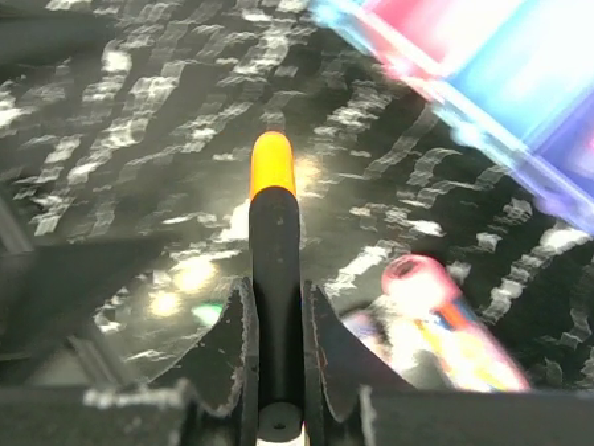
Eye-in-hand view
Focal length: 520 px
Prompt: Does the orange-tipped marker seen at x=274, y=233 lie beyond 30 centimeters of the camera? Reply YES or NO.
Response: NO

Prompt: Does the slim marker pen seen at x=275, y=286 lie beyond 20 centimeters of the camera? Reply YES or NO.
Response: NO

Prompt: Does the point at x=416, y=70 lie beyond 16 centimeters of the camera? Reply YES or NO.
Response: YES

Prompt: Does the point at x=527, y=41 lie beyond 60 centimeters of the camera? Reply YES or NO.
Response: NO

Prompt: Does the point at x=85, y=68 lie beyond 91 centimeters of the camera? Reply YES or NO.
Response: NO

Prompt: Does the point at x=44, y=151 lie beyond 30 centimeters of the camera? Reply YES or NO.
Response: YES

